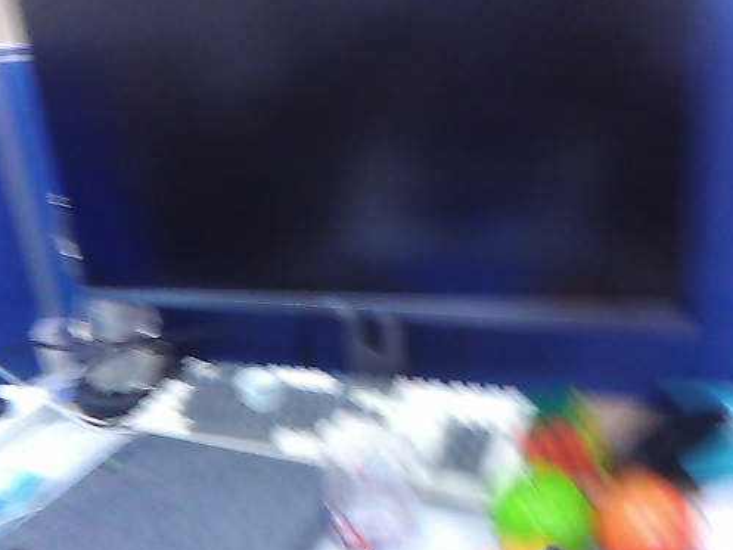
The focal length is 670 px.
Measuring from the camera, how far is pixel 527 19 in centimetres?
54.0

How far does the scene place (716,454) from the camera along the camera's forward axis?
1.907 ft

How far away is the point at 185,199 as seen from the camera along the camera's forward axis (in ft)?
2.24

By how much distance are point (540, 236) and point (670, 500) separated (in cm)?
23.1

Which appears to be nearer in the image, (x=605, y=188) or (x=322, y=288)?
(x=605, y=188)

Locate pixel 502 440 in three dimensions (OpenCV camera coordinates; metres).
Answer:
(0.130, 0.159, 0.645)

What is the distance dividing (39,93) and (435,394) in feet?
1.71

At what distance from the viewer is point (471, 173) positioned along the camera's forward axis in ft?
1.93

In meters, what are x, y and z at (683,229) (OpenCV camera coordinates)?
(0.255, -0.037, 0.552)

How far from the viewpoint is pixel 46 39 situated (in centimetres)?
67.4

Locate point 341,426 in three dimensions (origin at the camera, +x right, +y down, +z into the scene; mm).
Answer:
(-26, 159, 696)

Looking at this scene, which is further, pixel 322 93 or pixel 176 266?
pixel 176 266

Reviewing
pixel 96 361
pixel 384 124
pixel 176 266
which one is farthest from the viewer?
pixel 96 361

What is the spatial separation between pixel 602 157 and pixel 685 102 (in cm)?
6.9

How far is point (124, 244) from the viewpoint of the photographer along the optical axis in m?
0.72

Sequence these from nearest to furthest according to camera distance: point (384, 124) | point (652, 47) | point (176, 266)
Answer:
point (652, 47) → point (384, 124) → point (176, 266)

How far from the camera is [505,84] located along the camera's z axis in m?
0.56

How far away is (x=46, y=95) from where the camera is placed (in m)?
0.69

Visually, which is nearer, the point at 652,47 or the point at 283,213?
the point at 652,47

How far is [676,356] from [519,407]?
0.573ft

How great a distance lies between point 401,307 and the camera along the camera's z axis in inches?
25.55

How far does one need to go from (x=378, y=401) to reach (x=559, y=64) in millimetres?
382

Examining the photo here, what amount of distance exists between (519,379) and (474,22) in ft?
1.29
